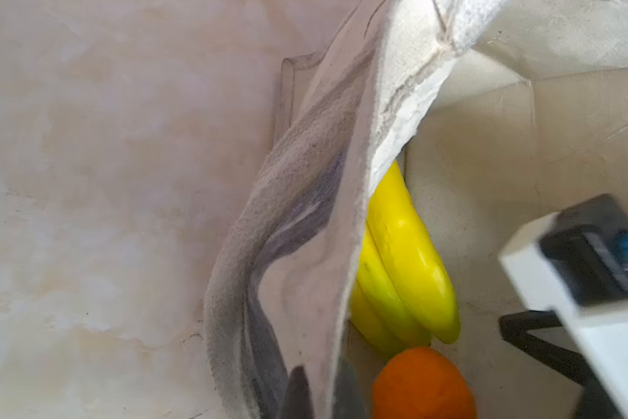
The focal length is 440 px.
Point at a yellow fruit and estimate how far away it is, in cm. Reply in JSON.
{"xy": [403, 240], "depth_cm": 29.0}
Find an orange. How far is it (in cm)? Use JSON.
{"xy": [420, 393], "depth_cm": 26.7}
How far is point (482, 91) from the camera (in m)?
0.340
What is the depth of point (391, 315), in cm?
31.1
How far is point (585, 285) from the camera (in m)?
0.169
